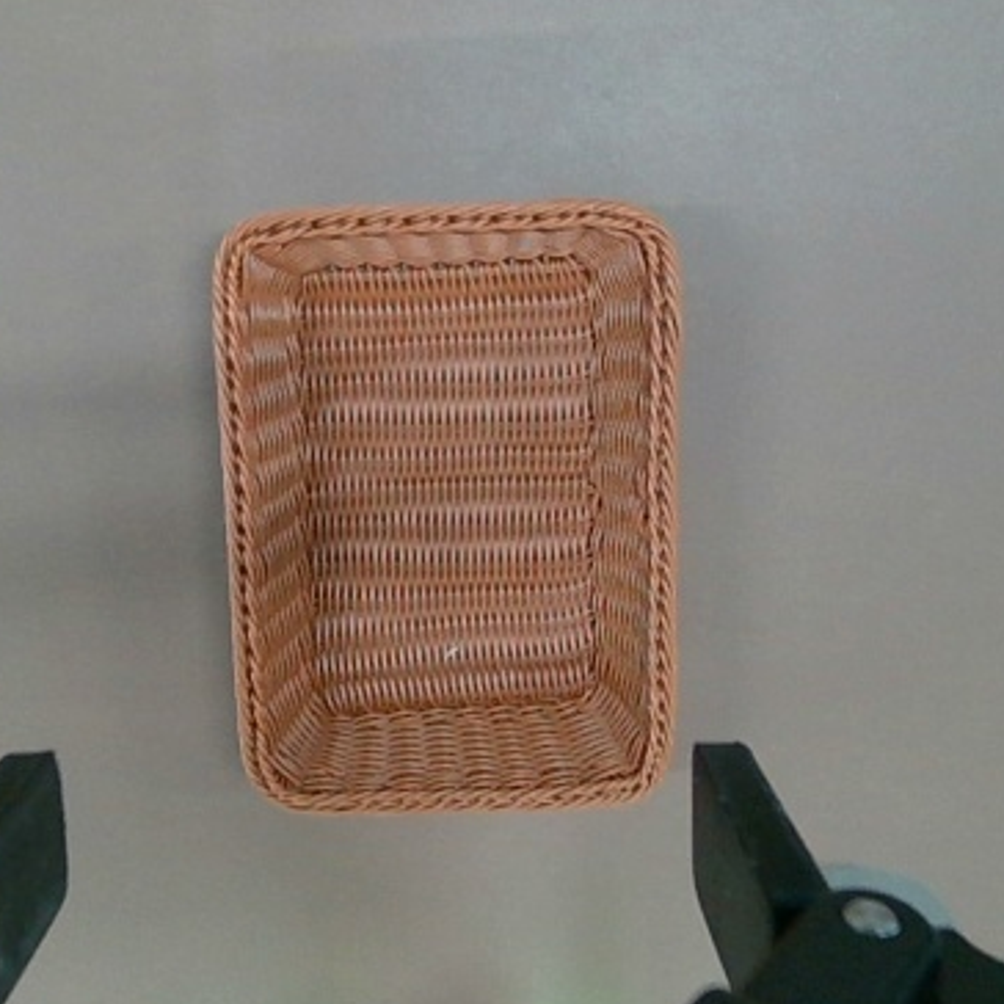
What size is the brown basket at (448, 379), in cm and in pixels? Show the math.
Actual size ~ 32.9 cm
Opposite edges: (444, 207), (458, 806)
Size in the image = sqrt((458 - 444)**2 + (806 - 207)**2) = 599 px
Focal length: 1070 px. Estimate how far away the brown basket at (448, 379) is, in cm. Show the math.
Distance = focal length * actual size / size in the image = 1070 * 32.9 / 599 = 58.8 cm
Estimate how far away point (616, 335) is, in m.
0.59
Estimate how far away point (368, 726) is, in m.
0.64
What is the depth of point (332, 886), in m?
0.67
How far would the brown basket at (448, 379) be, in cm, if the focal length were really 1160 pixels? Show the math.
Distance = focal length * actual size / size in the image = 1160 * 32.9 / 599 = 63.7 cm
